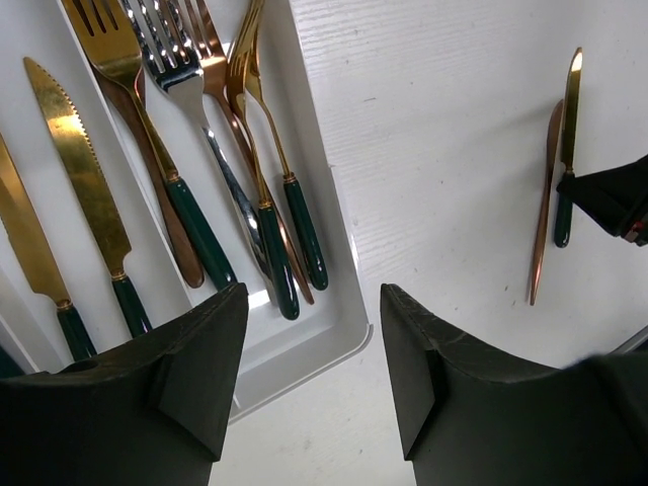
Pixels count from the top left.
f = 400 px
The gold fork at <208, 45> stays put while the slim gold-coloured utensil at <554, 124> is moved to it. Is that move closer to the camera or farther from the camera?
Closer
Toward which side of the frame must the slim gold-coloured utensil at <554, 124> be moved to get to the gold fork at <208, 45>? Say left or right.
Left
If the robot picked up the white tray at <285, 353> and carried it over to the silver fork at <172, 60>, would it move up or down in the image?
Up
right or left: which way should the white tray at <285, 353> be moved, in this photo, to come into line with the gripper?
Right
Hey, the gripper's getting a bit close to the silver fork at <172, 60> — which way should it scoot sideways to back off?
Right
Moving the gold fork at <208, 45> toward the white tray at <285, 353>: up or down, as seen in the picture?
Down
